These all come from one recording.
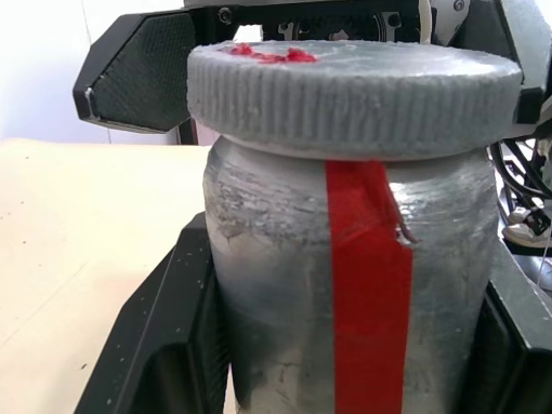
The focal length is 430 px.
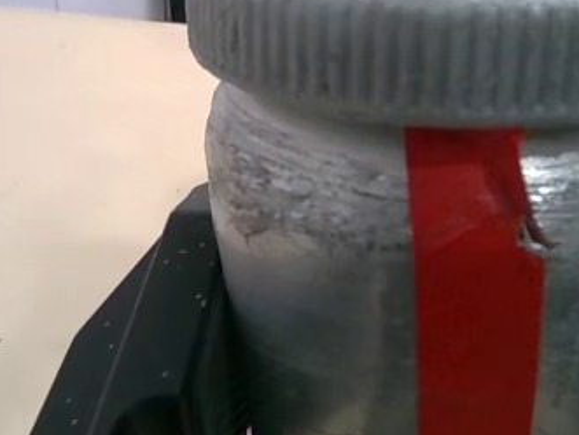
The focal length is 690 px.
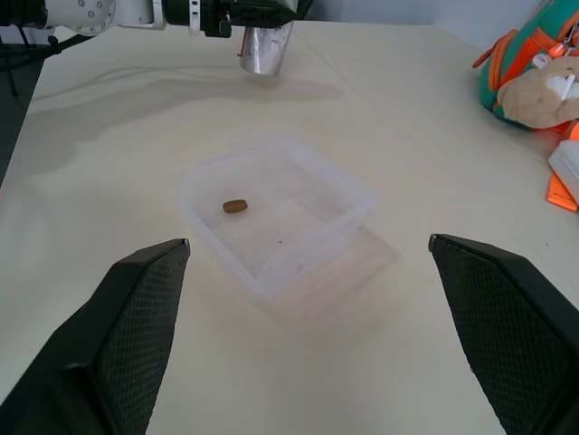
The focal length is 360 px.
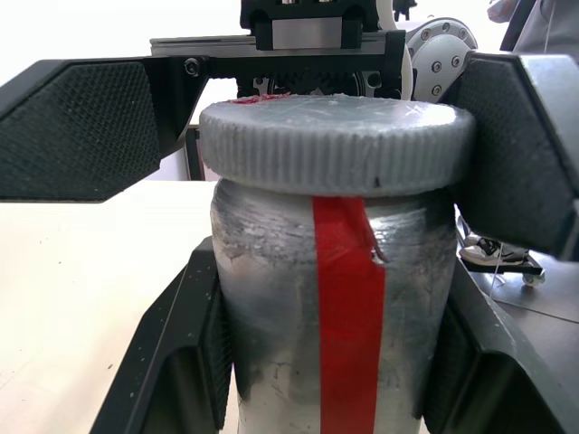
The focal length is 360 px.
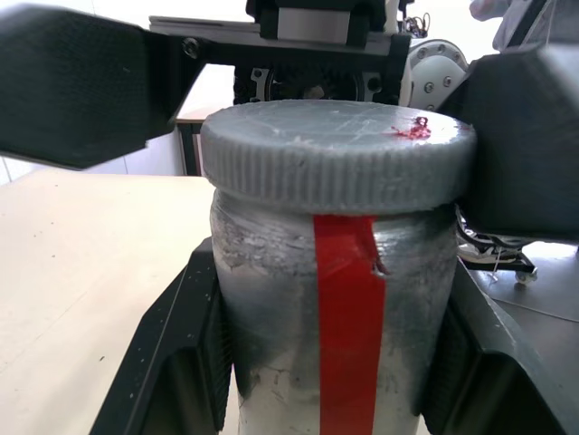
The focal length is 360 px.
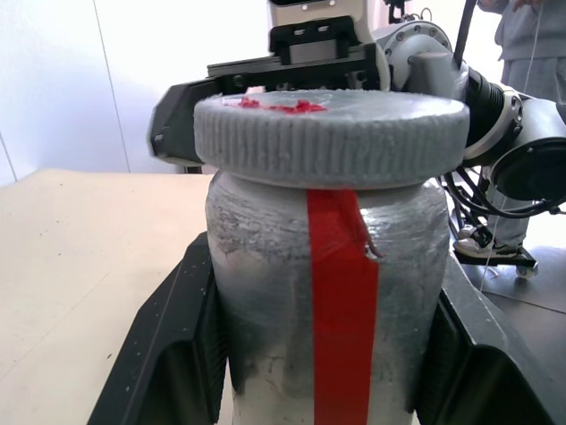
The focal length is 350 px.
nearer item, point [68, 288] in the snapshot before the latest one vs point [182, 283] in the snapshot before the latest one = point [182, 283] in the snapshot before the latest one
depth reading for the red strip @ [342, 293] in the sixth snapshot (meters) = 0.056
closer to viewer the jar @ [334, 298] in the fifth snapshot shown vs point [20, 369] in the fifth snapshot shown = jar @ [334, 298] in the fifth snapshot shown
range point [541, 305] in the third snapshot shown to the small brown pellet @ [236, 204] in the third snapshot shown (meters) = 0.229
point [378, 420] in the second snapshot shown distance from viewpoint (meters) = 0.062
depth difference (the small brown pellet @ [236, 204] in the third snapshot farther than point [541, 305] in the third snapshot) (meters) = 0.212
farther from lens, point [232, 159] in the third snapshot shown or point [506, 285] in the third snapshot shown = point [232, 159] in the third snapshot shown
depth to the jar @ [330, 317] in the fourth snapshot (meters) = 0.058
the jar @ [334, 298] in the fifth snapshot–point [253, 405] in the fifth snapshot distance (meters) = 0.035
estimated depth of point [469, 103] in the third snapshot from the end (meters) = 0.064
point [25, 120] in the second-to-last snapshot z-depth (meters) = 0.068
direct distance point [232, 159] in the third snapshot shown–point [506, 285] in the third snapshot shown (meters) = 0.277
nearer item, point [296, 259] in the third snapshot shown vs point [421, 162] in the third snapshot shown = point [296, 259] in the third snapshot shown
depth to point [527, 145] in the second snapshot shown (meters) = 0.052
